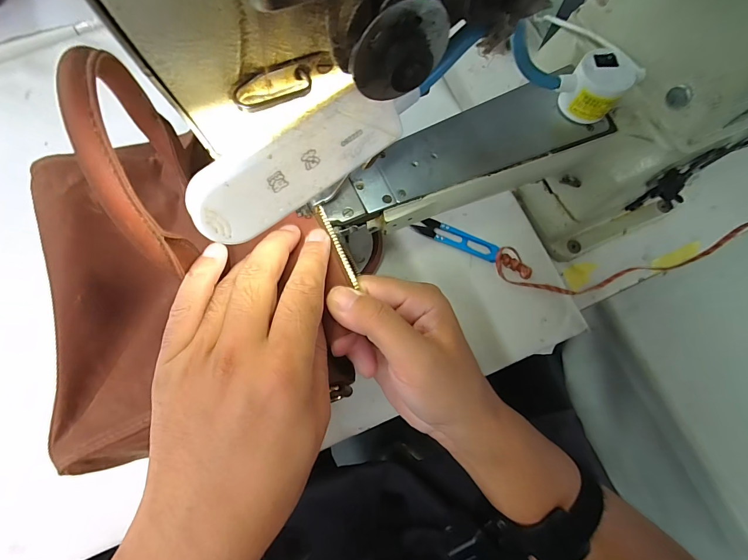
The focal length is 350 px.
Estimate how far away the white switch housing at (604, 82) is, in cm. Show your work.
Edges: (624, 53), (563, 115)
True size: about 6.0 cm
Size in pixels = sqrt((624 - 563)^2 + (115 - 53)^2) = 87 px
Depth = focal length * true size / size in pixels = 350 * 6.0 / 87 = 24.1 cm
